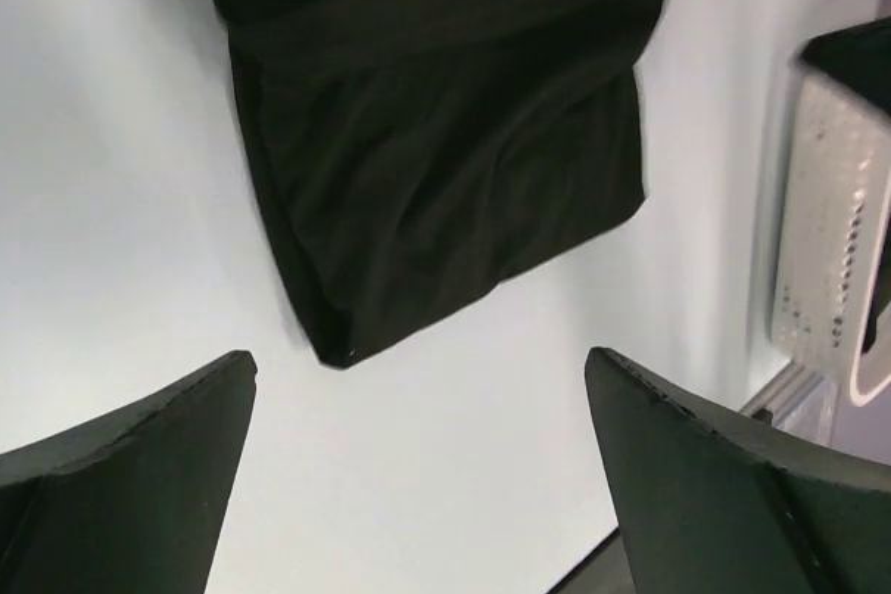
(1) how far do I still have to push forward to be even with the black cloth at pixel x=435, y=86
Give it in inches. Round it.
Solution: 6 inches.
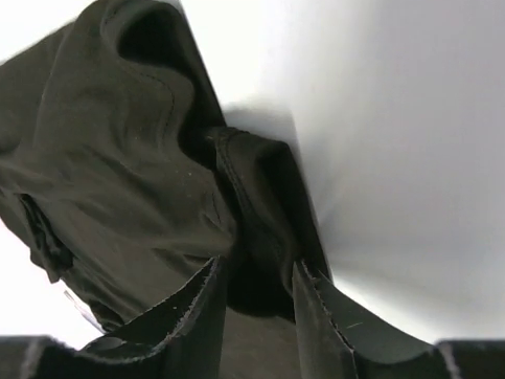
(2) how far do I still have to push forward to be even with the black cloth at pixel x=101, y=150
Options: 5 inches | 2 inches | 3 inches | 7 inches
Solution: 3 inches
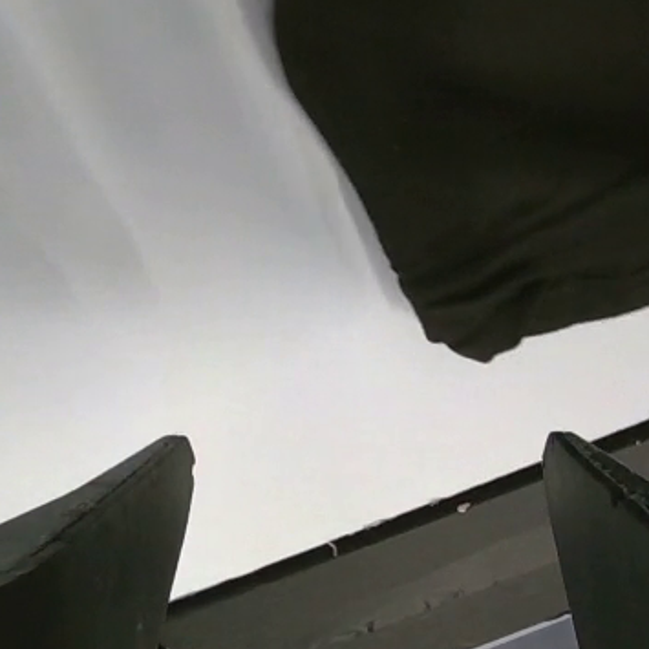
(3) how far do I still have to push forward to be even with the black cloth at pixel x=584, y=119
Options: 5 inches | 8 inches | 3 inches
Solution: 3 inches
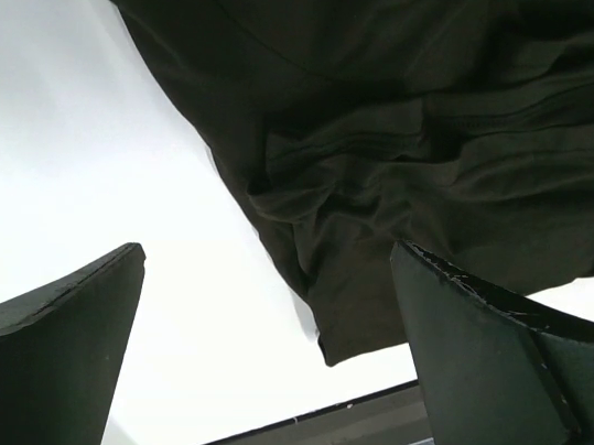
(4) how far do I still have to push forward to be even with the black cloth at pixel x=384, y=88
Options: 3 inches | 7 inches | 2 inches | 5 inches
Solution: 3 inches
